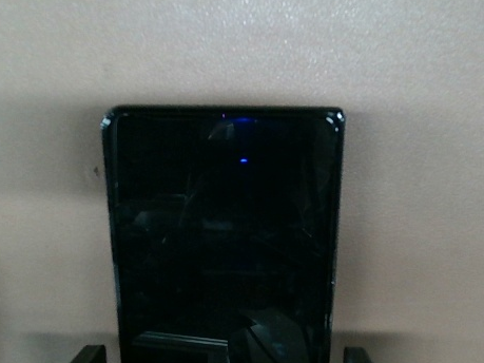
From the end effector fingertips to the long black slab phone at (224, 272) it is fifty-four millimetres.
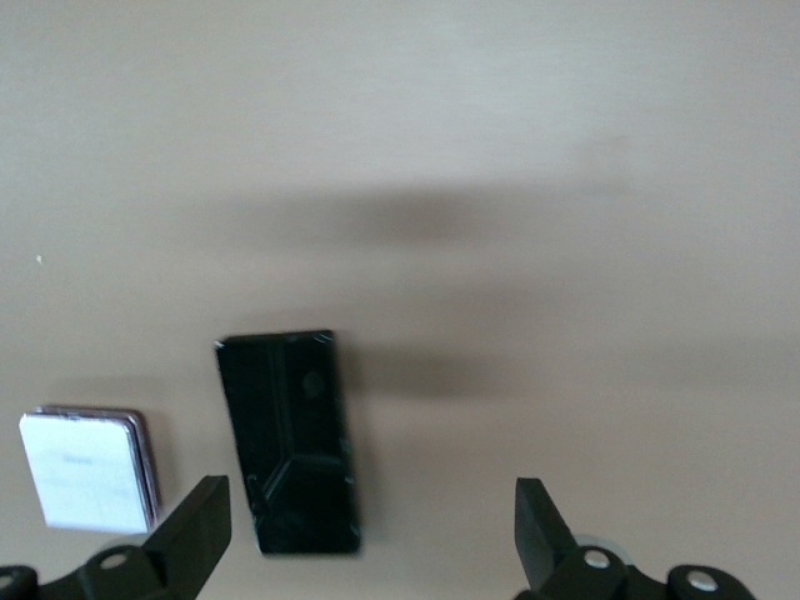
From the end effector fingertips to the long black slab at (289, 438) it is one hundred fifty millimetres.
